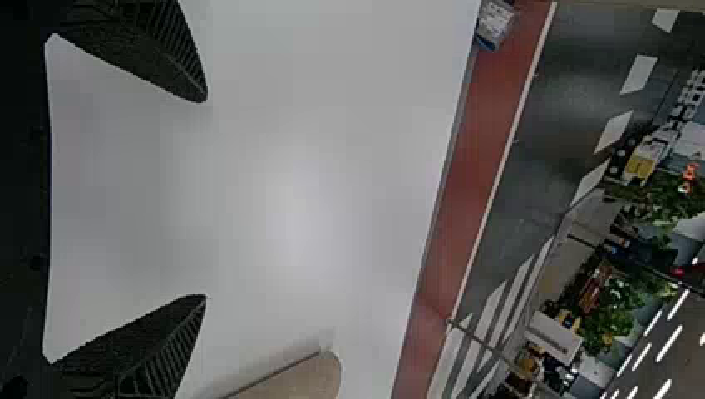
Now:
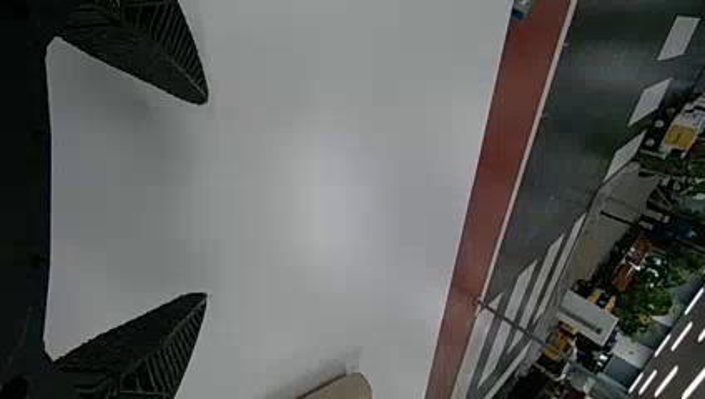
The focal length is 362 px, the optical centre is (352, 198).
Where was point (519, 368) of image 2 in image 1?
[488, 387]
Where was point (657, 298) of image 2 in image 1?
[619, 319]
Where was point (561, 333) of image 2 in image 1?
[529, 352]
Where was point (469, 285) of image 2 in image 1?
[441, 303]
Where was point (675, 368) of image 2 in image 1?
[636, 388]
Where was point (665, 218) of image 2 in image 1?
[626, 243]
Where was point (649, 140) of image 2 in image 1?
[612, 168]
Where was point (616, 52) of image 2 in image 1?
[581, 85]
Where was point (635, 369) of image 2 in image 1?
[599, 389]
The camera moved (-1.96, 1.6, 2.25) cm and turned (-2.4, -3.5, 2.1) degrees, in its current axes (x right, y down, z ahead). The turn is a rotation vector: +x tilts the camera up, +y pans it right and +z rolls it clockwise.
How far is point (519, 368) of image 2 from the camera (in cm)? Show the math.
Same point in image 1: (488, 387)
Lens distortion: small
Without the rotation = (488, 387) rotated by (2.4, 3.5, -2.1) degrees = (517, 367)
Parallax in x = 517 - 519 = -2 px, too small to triangulate
Estimated depth ≈ 735.4 cm
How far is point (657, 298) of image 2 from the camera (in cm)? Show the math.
Same point in image 1: (619, 319)
Lens distortion: small
Without the rotation = (619, 319) rotated by (2.4, 3.5, -2.1) degrees = (655, 297)
Parallax in x = 655 - 657 = -2 px, too small to triangulate
Estimated depth ≈ 868.3 cm
